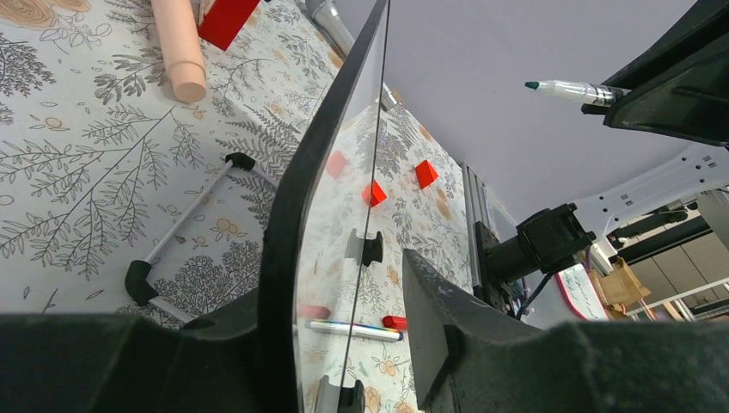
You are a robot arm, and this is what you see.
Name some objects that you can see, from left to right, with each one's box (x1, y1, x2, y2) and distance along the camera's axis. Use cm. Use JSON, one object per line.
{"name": "white black rod frame", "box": [125, 152, 278, 324], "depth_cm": 20.7}
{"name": "wooden cylinder", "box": [151, 0, 207, 103], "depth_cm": 29.9}
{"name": "red block", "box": [415, 160, 438, 189], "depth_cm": 59.6}
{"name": "white marker", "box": [524, 80, 627, 107], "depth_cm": 18.6}
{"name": "cardboard box", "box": [589, 256, 650, 307], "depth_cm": 301.4}

